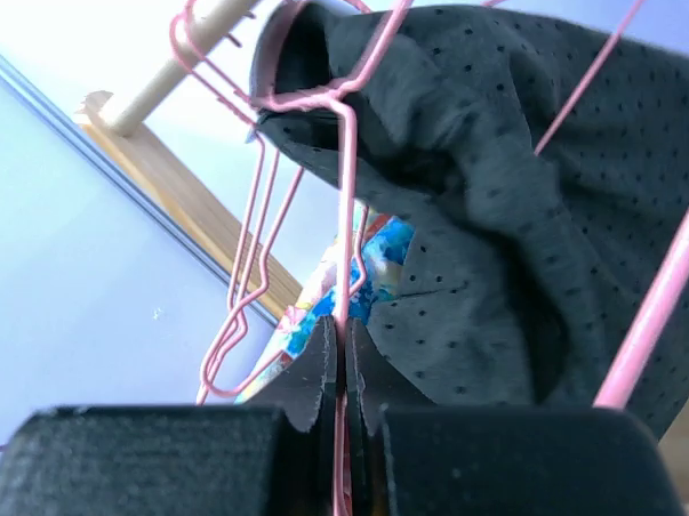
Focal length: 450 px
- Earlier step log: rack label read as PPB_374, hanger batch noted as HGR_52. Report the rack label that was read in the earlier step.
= PPB_374
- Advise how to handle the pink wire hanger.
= Grip the wire firmly and move it slowly so it doesn't bend or snag the fabric.
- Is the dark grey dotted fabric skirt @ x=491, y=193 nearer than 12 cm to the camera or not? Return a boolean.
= False
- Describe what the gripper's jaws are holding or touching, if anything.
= The gripper's jaws appear to be closed on a thin pink wire of the hanger.
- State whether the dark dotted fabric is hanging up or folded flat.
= Hanging up
